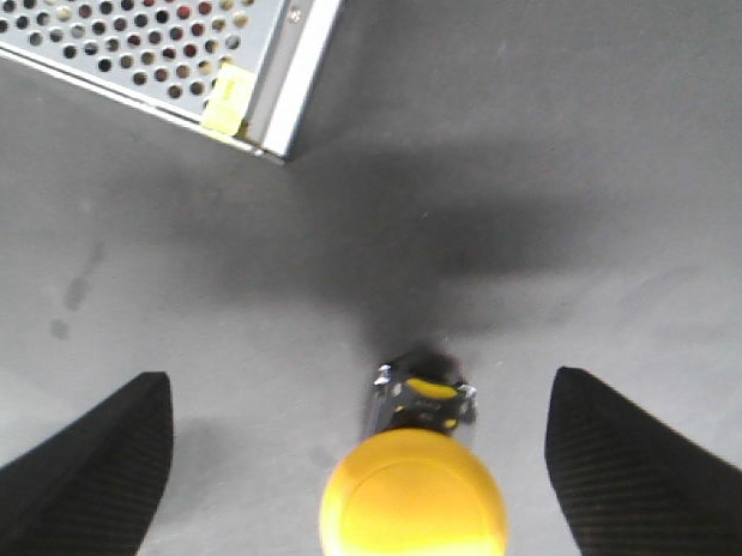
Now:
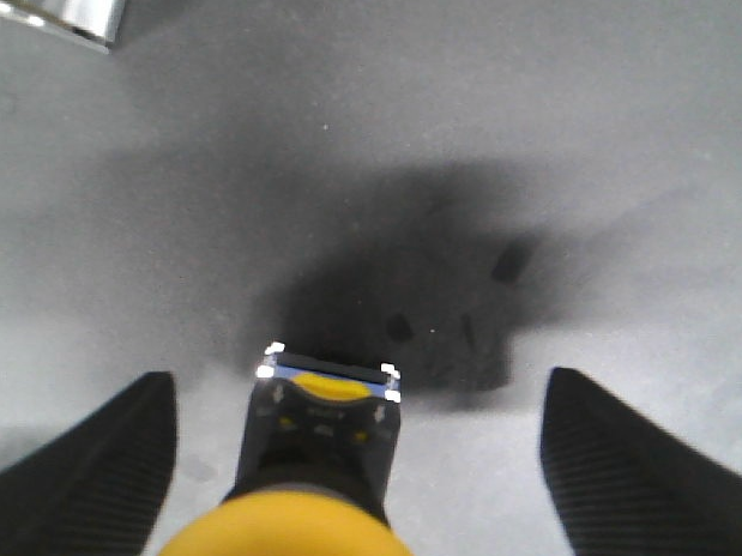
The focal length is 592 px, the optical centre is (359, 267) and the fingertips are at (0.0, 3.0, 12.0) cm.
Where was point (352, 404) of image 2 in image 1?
[445, 400]
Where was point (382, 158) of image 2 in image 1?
[465, 236]
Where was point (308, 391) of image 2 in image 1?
[417, 390]
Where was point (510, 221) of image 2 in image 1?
[558, 284]
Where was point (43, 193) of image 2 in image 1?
[236, 261]
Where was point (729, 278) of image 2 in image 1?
[728, 334]
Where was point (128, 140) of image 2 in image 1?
[292, 225]
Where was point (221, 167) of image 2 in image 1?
[352, 242]
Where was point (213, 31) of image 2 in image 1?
[352, 151]
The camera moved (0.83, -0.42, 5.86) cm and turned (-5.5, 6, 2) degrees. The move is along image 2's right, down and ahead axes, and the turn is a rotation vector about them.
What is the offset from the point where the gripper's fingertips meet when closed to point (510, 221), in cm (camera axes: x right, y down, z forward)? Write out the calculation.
Same point in image 1: (558, 284)
Lens distortion: small
Corrected for the turn = (558, 284) rotated by (5.5, -6, -2) degrees = (491, 222)
Shift in x = 491 − 510 = -19 px
Pixels from centre = 491 − 359 = 132 px
Depth = (focal length × move right − pixels from centre × move ahead) / shift = (592 × 0.83 − 132 × 5.86) / (-19) = (491.36 − 773.52) / (-19) = -282.16 / (-19) = 14.9 cm
Right of the camera = (x − centre x) × depth / focal length = (510 − 359) × 14.9 / 592 = 3.8 cm
Down from the camera = (y − centre y) × depth / focal length = (221 − 267) × 14.9 / 592 = -1.2 cm
From the fingertips = (right, down, depth) − fingertips = (3.8, -1.2, 14.9) − (0.0, 3.0, 12.0) = (3.8, -4.2, 2.9) cm
Would the fingertips close on that exact spot? no
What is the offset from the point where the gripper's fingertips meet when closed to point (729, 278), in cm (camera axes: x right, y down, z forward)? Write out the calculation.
Same point in image 1: (728, 334)
Lens distortion: small
Corrected for the turn = (728, 334) rotated by (5.5, -6, -2) degrees = (646, 264)
Shift in x = 646 − 729 = -83 px
Pixels from centre = 646 − 359 = 287 px
Depth = (focal length × move right − pixels from centre × move ahead) / shift = (592 × 0.83 − 287 × 5.86) / (-83) = (491.36 − 1681.82) / (-83) = -1190.46 / (-83) = 14.3 cm
Right of the camera = (x − centre x) × depth / focal length = (729 − 359) × 14.3 / 592 = 8.9 cm
Down from the camera = (y − centre y) × depth / focal length = (278 − 267) × 14.3 / 592 = 0.3 cm
From the fingertips = (right, down, depth) − fingertips = (8.9, 0.3, 14.3) − (0.0, 3.0, 12.0) = (8.9, -2.7, 2.3) cm
Would the fingertips close on that exact spot? no
